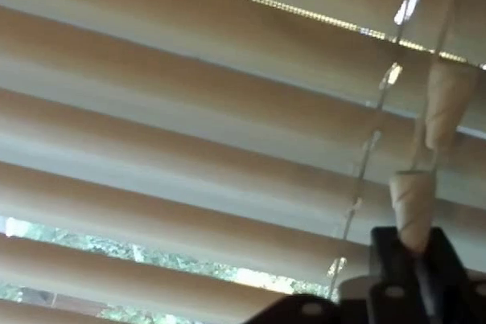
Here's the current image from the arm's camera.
- the small cream tassel est. width: 11mm
- the small cream tassel longest dimension: 23mm
- 3D dist the small cream tassel at [412, 207] to the slatted blind at [108, 175]: 88mm
- depth to the small cream tassel: 159mm
